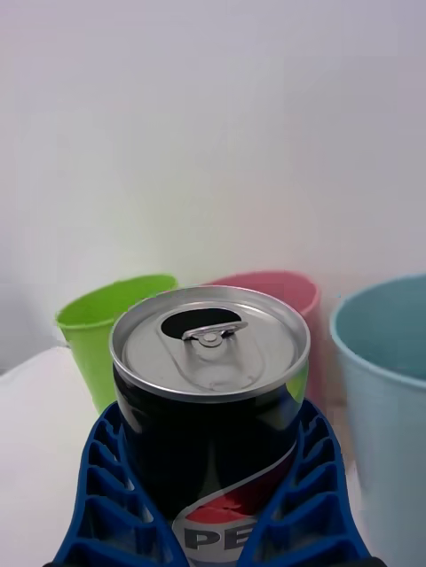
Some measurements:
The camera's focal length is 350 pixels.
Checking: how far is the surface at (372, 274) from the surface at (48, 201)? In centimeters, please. 56.7
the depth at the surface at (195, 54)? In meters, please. 0.399
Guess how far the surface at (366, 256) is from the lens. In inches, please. 15.3
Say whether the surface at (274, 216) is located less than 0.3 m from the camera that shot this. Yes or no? No.
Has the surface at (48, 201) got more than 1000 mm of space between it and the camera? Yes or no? No.
